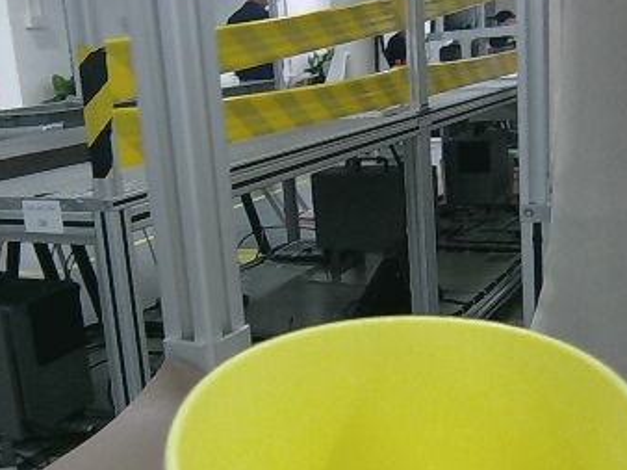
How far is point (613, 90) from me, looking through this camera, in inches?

35.7 inches

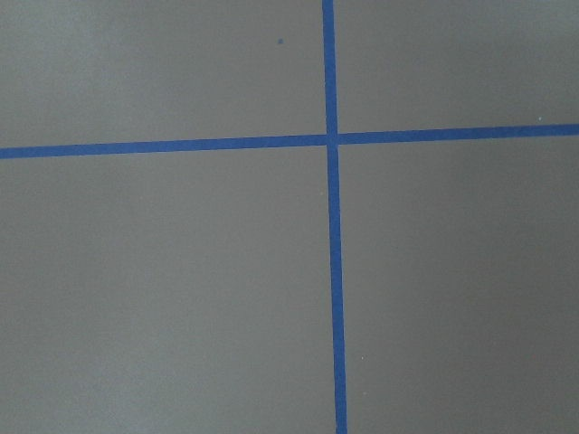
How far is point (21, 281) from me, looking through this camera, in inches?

15.7 inches

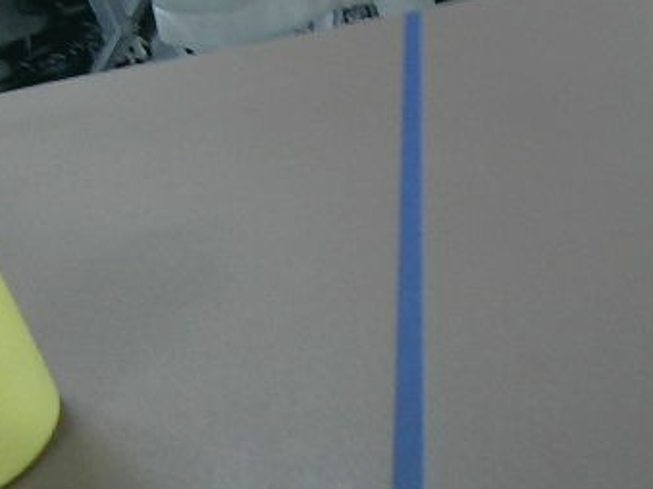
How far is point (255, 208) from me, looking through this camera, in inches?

18.0 inches

